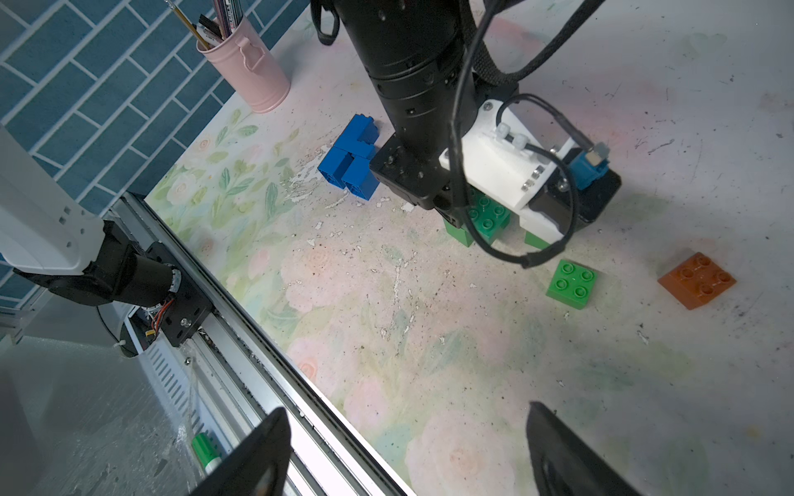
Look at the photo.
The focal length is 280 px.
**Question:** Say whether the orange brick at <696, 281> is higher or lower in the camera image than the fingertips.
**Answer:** higher

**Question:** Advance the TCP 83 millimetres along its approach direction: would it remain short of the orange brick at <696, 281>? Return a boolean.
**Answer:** true

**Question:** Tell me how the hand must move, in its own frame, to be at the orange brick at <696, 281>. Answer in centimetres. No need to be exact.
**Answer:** right by 24 centimetres, then down by 3 centimetres, then forward by 13 centimetres

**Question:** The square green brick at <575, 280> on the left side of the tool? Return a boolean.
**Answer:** false

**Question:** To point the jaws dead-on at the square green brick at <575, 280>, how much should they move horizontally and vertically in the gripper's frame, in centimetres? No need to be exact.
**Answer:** right by 16 centimetres, then down by 4 centimetres

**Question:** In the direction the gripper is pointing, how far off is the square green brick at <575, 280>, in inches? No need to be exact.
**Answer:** 6 inches

